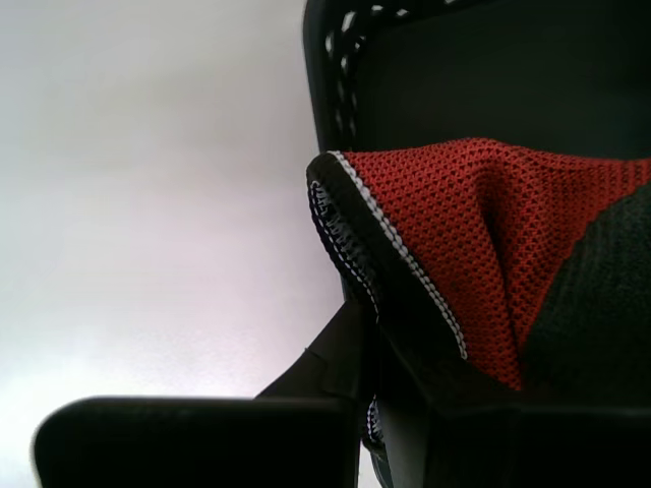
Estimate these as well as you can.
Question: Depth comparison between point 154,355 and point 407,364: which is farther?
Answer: point 154,355

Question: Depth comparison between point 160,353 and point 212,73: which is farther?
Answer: point 160,353

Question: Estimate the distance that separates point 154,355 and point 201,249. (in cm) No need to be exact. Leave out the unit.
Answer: 7

